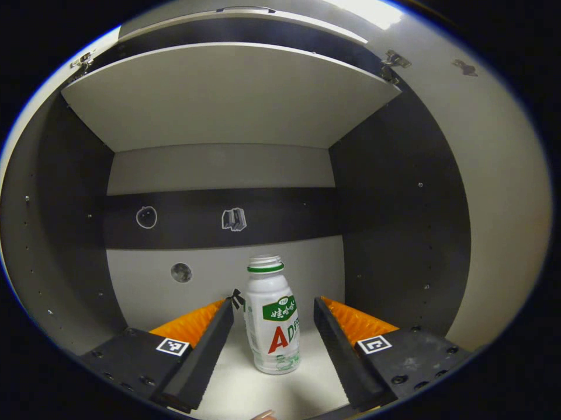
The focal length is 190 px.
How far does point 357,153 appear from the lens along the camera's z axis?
32.3 cm

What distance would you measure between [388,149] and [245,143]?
276mm

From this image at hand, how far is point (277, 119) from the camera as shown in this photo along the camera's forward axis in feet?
0.954

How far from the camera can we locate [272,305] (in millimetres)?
172

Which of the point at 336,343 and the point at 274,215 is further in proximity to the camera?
the point at 274,215

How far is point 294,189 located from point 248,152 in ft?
0.420

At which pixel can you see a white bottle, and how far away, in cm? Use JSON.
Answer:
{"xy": [272, 321], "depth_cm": 16.8}

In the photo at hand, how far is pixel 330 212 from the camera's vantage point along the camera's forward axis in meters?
0.385

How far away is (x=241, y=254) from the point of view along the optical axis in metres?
0.319

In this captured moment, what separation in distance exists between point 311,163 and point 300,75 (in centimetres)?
23.4

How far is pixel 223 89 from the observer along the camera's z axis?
198 millimetres

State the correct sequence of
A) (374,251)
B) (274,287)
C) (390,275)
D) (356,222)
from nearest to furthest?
(274,287), (390,275), (374,251), (356,222)

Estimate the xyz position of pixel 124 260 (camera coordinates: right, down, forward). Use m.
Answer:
(-0.294, 0.109, 0.251)

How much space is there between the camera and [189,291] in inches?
11.00

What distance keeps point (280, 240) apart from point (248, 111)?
263 mm

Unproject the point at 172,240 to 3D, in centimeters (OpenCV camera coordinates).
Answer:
(-19.2, 6.2, 28.8)

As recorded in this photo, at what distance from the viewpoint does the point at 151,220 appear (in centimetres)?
28.3

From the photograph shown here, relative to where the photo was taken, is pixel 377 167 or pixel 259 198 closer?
pixel 377 167
